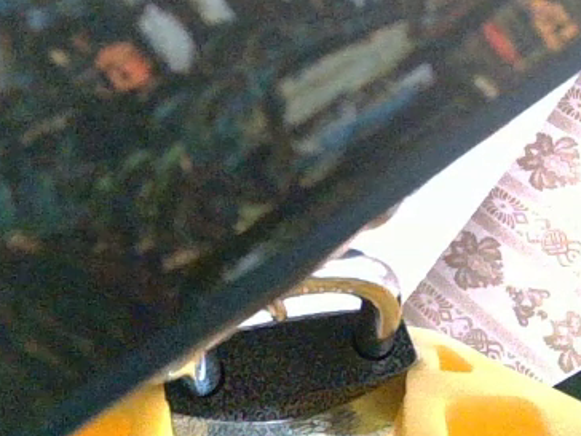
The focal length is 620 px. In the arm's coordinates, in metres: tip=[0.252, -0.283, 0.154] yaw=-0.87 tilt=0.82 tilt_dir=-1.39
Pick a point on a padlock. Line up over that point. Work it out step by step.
Padlock: pixel (296, 395)
Where the gripper would land: (284, 369)
Error right in the image ≈ -0.004 m
Error up in the image ≈ 0.010 m, after correcting for the viewing angle (in raw pixels, the point is below the landing spot)
Image right, in the arm's axes = (cos(yaw), sin(yaw)) = (cos(-0.87), sin(-0.87)) = (0.645, -0.764)
Image up, in the arm's axes = (-sin(yaw), cos(yaw)) = (0.764, 0.645)
Move = error right * image right + error up * image up = -0.004 * (0.645, -0.764) + 0.010 * (0.764, 0.645) = (0.005, 0.010) m
Goal = tip + move = (0.252, -0.283) + (0.005, 0.010) = (0.257, -0.273) m
Distance to move = sqrt(0.005^2 + 0.010^2) = 0.011 m
Lined up before the move (within 0.02 m)? 0.011 < 0.02, so yes
